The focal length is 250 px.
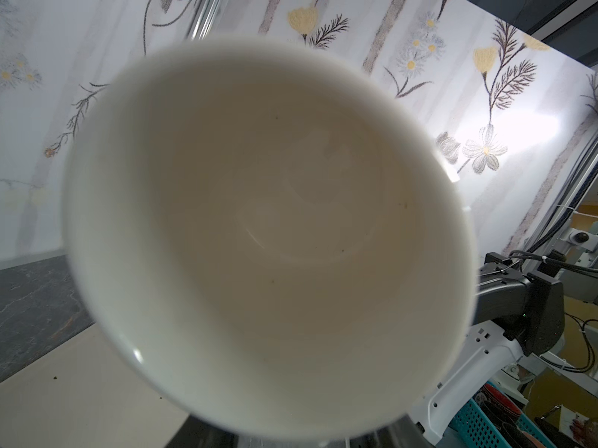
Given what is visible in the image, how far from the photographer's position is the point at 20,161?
0.457 meters

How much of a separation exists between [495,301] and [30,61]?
771 mm

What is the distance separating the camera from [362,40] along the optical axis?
25.35 inches

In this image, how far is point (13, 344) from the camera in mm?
360

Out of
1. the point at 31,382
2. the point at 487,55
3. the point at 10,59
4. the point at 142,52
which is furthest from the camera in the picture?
the point at 487,55

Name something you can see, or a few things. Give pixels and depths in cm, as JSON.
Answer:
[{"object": "beige tray", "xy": [69, 387], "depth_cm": 34.4}]

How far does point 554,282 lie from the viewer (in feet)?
1.053

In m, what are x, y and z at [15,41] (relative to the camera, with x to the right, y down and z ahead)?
(-0.434, -0.261, 0.384)

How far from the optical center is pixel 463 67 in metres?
0.632

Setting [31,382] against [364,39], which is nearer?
[31,382]

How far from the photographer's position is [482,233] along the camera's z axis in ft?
2.192

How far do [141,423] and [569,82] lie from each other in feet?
3.612

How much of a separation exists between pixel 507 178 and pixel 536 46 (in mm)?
308

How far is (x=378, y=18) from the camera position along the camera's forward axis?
63.6 centimetres

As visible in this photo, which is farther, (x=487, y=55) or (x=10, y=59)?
(x=487, y=55)

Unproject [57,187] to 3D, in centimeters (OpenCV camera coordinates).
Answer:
(-51.7, -7.4, 53.8)

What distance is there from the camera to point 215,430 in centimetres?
6.1

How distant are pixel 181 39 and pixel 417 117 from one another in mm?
648
